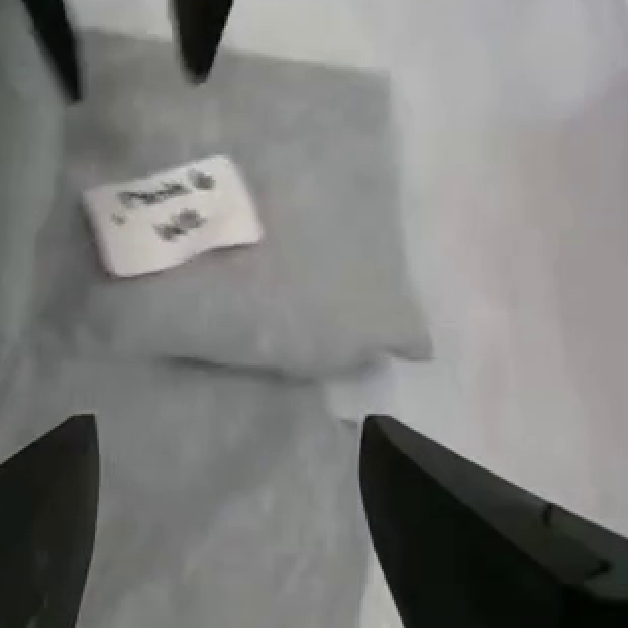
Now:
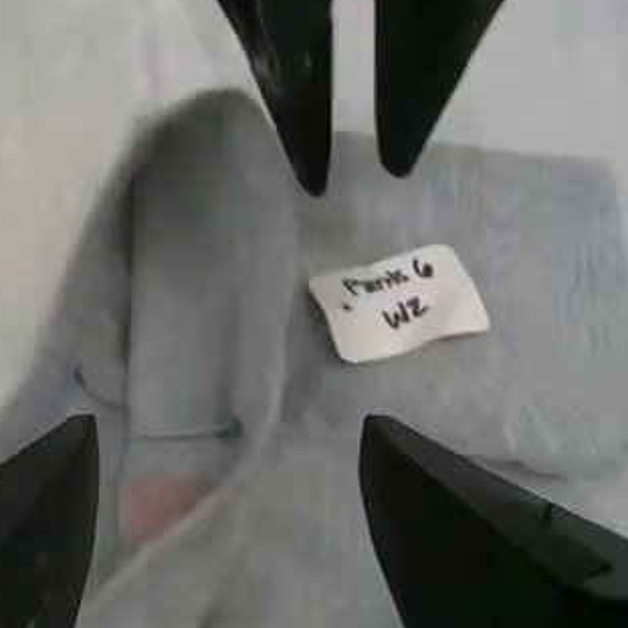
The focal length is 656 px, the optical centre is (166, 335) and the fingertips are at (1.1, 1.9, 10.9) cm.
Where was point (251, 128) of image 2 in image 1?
[12, 22]
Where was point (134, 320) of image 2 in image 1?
out of view
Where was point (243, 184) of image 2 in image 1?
[11, 88]
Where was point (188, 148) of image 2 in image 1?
out of view
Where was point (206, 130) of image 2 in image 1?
out of view
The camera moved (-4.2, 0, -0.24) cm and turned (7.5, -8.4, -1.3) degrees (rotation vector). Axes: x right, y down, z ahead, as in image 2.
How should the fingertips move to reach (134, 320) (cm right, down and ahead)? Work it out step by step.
In image 1: out of view, so can't triangulate
Depth ≈ 21.0 cm
Right of the camera = (x - centre x) · depth / focal length = (134 - 166) · 21.0 / 656 = -1.0 cm
Down from the camera = (y - centre y) · depth / focal length = (320 - 335) · 21.0 / 656 = -0.5 cm
Offset = (right, down, depth) - fingertips = (-1.0, -0.5, 21.0) - (1.1, 1.9, 10.9) = (-2.1, -2.4, 10.1) cm
Between the fingers? no
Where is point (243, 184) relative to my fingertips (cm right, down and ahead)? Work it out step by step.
In image 1: (11, 88)
Lens distortion: small
Without the rotation = (11, 88) rotated by (-7.5, 8.4, 1.3) degrees = (118, 184)
Disparity in x = 118 - 243 = -125 px
Pixels from centre = 118 - 166 = -48 px
Depth = (focal length · move right - pixels from centre · move ahead) / disparity = (656 · (-4.2) - (-48) · (-0.24)) / (-125) = (-2755.2 - 11.52) / (-125) = -2766.72 / (-125) = 22.1 cm
Right of the camera = (x - centre x) · depth / focal length = (243 - 166) · 22.1 / 656 = 2.6 cm
Down from the camera = (y - centre y) · depth / focal length = (184 - 335) · 22.1 / 656 = -5.1 cm
Offset = (right, down, depth) - fingertips = (2.6, -5.1, 22.1) - (1.1, 1.9, 10.9) = (1.5, -7.0, 11.2) cm
Between the fingers? no
